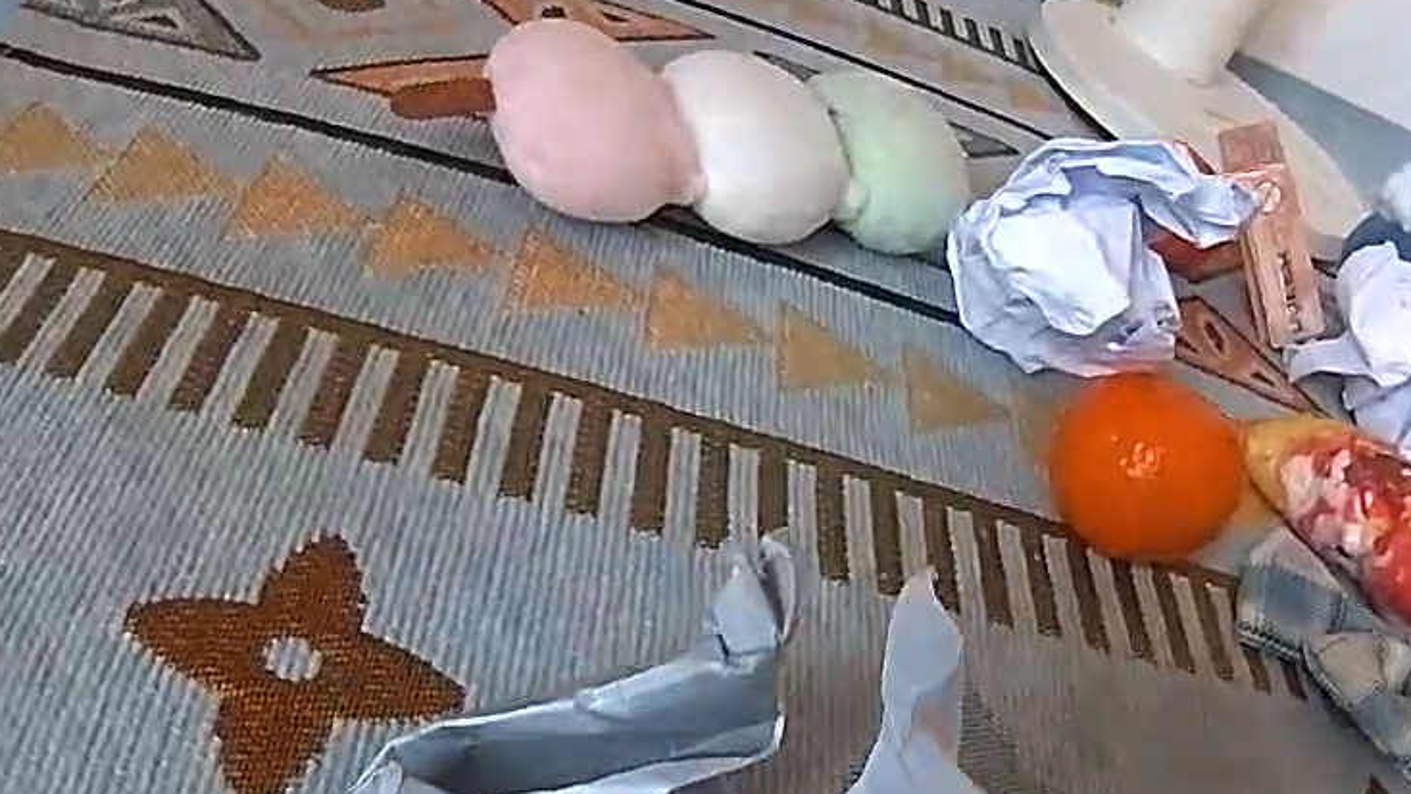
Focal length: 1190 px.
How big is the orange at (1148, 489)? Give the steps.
Actual size ~ 3.5 cm
Endpoints: (1148, 373), (1148, 560)
Apparent size = 560 - 373 = 187 px
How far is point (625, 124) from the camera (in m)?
0.213
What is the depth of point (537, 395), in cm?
19.3
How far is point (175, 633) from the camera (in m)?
0.140
